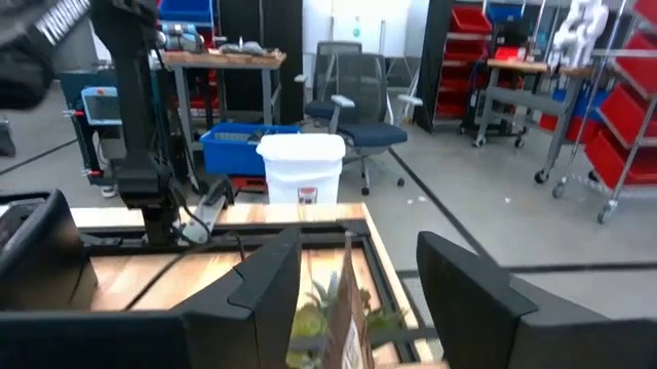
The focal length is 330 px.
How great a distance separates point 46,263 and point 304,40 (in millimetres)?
4267

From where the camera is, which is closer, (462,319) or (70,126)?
(462,319)

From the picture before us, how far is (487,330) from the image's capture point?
0.068 metres

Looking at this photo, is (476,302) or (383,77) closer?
(476,302)

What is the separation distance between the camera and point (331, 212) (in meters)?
0.734

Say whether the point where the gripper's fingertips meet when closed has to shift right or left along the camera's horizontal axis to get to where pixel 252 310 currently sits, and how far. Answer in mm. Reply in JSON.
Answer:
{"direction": "left", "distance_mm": 24}

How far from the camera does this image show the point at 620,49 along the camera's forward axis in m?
2.253

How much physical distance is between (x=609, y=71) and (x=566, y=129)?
513mm

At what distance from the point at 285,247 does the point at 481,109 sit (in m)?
4.532

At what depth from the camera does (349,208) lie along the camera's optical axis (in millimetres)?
753

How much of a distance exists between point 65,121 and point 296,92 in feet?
9.985

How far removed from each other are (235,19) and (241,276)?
14.104 ft

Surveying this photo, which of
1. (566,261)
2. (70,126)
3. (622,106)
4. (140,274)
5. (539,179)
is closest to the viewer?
(140,274)

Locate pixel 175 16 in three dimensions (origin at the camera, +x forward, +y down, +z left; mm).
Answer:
(3571, -1840, 1677)

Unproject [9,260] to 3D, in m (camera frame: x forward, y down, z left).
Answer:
(0.312, 0.070, 0.303)

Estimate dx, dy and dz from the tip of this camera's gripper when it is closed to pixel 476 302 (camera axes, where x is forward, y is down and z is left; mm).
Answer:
(-37, 7, -21)

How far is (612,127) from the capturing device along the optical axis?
2332 mm

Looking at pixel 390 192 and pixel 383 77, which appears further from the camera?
pixel 383 77

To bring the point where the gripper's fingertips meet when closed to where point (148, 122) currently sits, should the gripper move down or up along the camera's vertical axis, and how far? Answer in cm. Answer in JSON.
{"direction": "up", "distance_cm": 11.7}

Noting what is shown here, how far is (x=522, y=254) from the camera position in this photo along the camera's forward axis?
76.97 inches

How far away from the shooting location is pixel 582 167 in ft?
9.343

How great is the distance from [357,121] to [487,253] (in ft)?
4.719

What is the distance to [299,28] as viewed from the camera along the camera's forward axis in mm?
3841

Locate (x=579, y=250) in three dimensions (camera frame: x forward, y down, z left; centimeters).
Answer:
(200.1, 38.9, -151.6)

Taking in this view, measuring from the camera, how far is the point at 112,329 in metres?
0.035

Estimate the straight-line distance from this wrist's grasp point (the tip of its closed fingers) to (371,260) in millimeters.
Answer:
476

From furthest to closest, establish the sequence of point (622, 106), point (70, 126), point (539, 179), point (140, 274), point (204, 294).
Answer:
point (70, 126)
point (539, 179)
point (622, 106)
point (140, 274)
point (204, 294)
